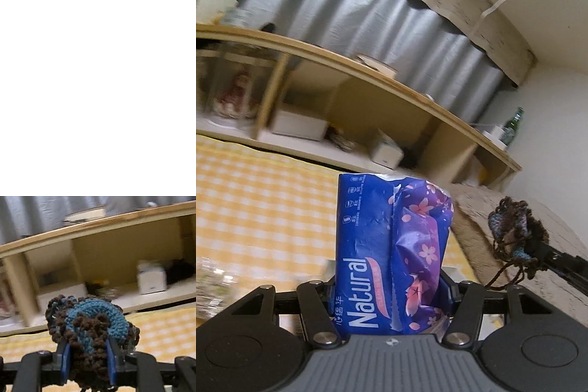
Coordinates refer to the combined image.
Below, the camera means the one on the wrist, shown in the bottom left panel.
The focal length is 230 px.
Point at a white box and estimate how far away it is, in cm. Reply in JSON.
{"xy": [151, 277], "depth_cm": 77.1}
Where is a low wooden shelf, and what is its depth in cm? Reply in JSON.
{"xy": [85, 226], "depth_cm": 65.0}
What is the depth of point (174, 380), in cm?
8.3
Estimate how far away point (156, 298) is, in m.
0.74
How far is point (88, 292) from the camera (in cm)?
89.4
